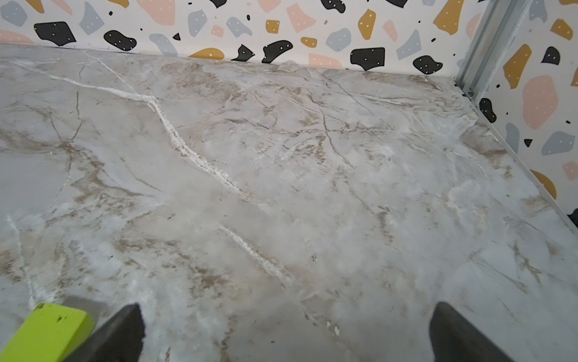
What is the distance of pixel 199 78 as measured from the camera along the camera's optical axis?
0.38m

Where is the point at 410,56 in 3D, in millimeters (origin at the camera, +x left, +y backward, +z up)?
(-184, -433, 178)

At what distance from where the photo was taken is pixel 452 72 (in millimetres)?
445

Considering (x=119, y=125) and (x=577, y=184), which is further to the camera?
(x=577, y=184)

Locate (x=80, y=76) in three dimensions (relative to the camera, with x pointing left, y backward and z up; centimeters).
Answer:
(26.1, -35.7, 12.3)

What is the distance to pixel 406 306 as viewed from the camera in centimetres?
20.4

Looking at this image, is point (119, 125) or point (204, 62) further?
point (204, 62)

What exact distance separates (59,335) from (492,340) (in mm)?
252

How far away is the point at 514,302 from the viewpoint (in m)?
0.21

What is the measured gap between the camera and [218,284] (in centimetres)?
20.3

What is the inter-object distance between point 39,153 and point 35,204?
0.06 metres

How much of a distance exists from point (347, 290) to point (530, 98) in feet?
1.17

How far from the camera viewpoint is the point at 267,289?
0.20 m

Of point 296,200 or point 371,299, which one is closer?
point 371,299

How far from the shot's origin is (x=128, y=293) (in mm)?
195

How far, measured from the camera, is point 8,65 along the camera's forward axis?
359 millimetres

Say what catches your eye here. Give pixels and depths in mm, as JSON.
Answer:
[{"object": "back green block", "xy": [40, 349], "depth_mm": 160}]

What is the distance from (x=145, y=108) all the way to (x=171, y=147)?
0.07 meters
